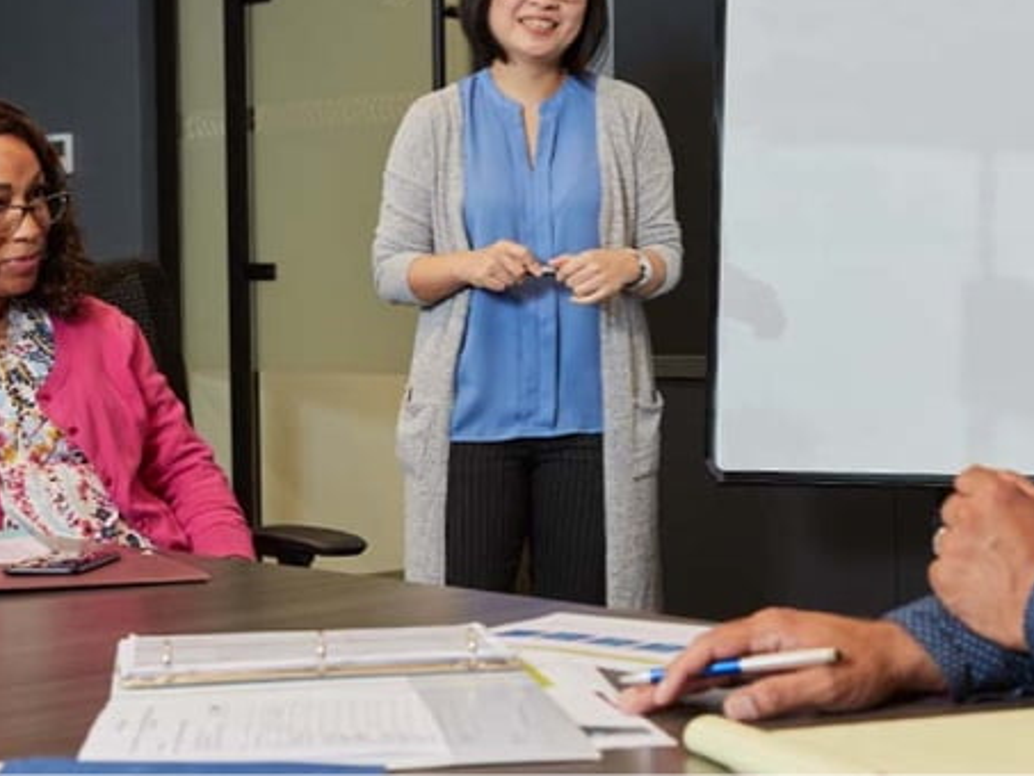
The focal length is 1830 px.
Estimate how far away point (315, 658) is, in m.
1.222
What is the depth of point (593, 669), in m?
1.258
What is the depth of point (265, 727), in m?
1.046
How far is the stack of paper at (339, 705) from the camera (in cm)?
110.7
